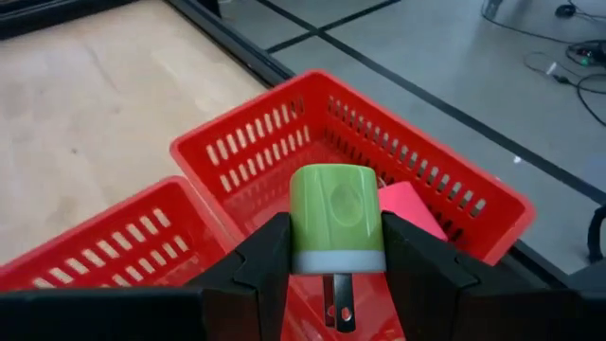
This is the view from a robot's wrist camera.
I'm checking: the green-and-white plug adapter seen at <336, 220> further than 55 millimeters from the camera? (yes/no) yes
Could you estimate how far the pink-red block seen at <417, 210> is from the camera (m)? 0.160 meters
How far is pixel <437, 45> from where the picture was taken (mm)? 1936 millimeters
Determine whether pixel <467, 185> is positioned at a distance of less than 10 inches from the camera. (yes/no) yes
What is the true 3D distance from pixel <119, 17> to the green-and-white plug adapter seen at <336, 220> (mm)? 455 millimeters
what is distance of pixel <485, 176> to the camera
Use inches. 5.7 inches
